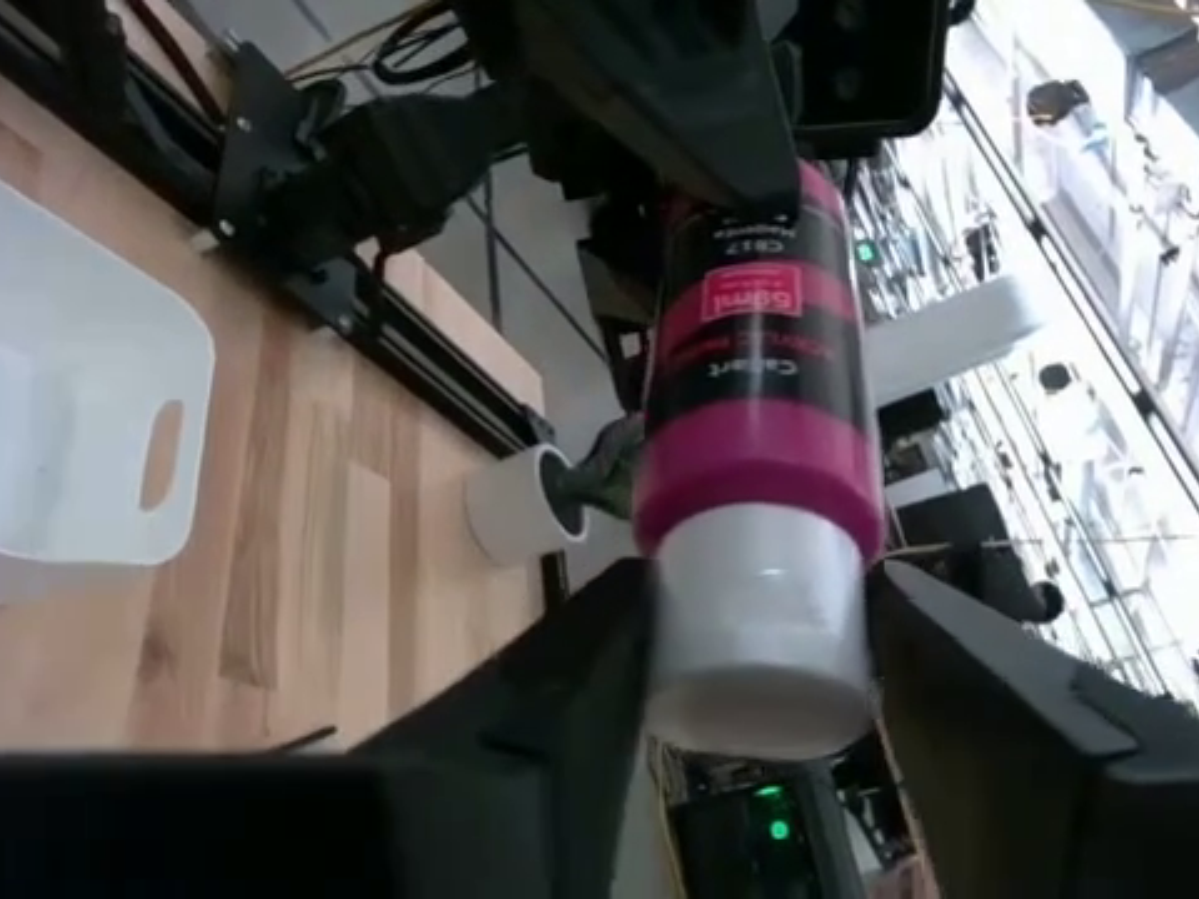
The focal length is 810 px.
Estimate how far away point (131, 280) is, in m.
0.364
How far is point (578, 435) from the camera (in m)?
3.671
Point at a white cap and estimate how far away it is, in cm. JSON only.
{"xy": [760, 658], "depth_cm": 8.7}
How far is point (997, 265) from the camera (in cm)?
498.0
